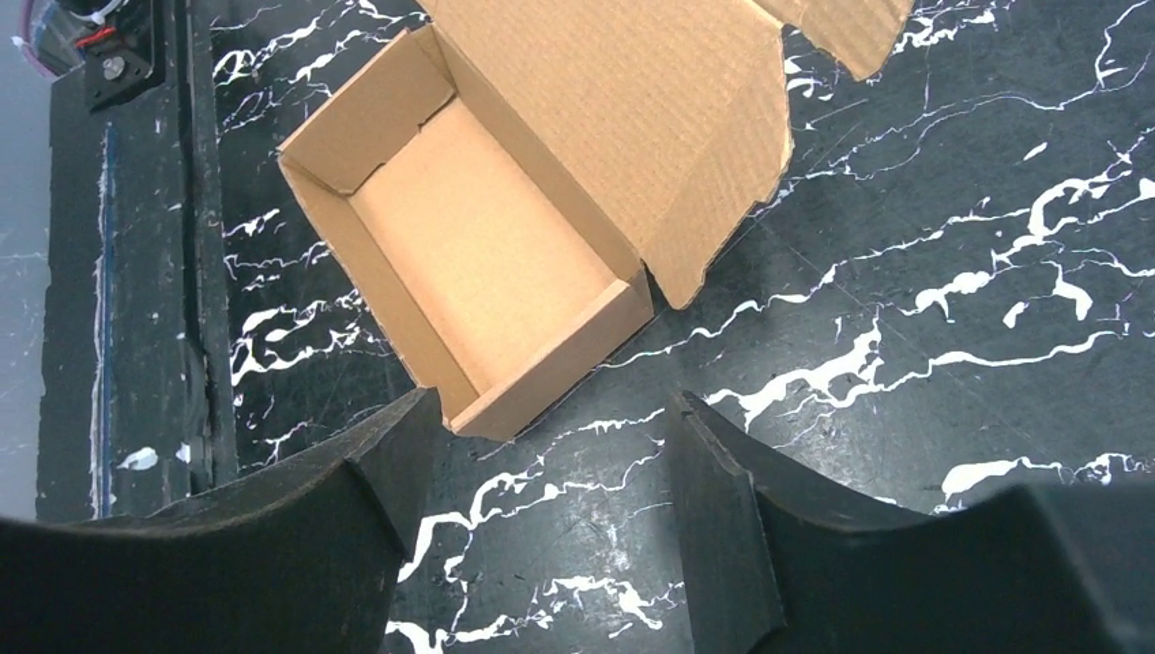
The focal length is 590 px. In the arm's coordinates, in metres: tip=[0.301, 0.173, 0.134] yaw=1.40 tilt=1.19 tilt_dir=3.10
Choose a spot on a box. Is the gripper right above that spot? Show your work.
Box: pixel (546, 149)
Where the gripper would land: (639, 449)
Gap right in the image ≈ -0.029 m
Gap up in the image ≈ 0.129 m
Image right, in the arm's axes = (cos(yaw), sin(yaw)) = (cos(1.40), sin(1.40)) = (0.170, 0.985)
Image up, in the arm's axes = (-sin(yaw), cos(yaw)) = (-0.985, 0.170)
Move = gap right × image right + gap up × image up = -0.029 × (0.170, 0.985) + 0.129 × (-0.985, 0.170) = (-0.132, -0.007) m
Target = tip + move = (0.301, 0.173) + (-0.132, -0.007) = (0.169, 0.166) m
Length of the move = √((-0.132)² + (-0.007)²) = 0.132 m
Lined up (within 0.02 m)? 0.132 ≥ 0.02, so no
